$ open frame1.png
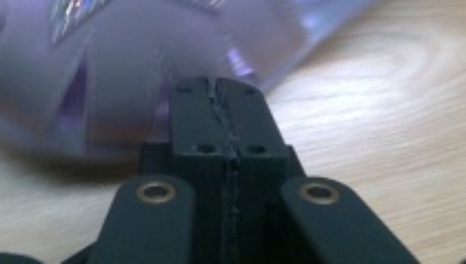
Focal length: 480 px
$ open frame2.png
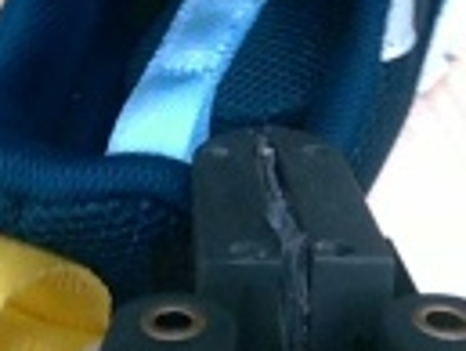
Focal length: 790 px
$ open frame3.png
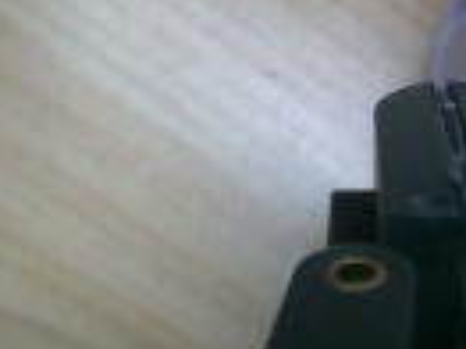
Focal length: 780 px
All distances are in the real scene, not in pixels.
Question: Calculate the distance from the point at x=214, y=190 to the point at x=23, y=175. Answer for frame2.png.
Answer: As the crow flies, the point at x=214, y=190 to the point at x=23, y=175 is 3.3 cm.

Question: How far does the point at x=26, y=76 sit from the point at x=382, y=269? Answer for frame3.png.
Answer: The distance of the point at x=382, y=269 from the point at x=26, y=76 is about 9.2 cm.

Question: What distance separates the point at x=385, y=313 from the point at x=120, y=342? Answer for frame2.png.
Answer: The point at x=385, y=313 and the point at x=120, y=342 sit about 2.5 cm from each other.

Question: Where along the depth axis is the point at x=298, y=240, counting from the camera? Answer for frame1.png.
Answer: The camera sees the point at x=298, y=240 at a depth of 7.1 cm.

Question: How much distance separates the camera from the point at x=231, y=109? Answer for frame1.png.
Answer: Measured from the camera, the point at x=231, y=109 is 9.7 cm away.

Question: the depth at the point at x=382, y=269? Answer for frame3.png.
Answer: Along the camera's viewing axis, the point at x=382, y=269 is 7.3 cm out.

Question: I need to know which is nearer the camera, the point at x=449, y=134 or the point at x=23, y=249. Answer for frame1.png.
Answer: For the point at x=449, y=134 versus the point at x=23, y=249, closer to the camera is the point at x=23, y=249.

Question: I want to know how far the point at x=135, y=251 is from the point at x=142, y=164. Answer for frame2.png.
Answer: Straight-line distance, the point at x=135, y=251 to the point at x=142, y=164: 1.2 cm.

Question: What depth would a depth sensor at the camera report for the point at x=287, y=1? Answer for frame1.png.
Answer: The z-distance from the camera to the point at x=287, y=1 is 12.2 cm.

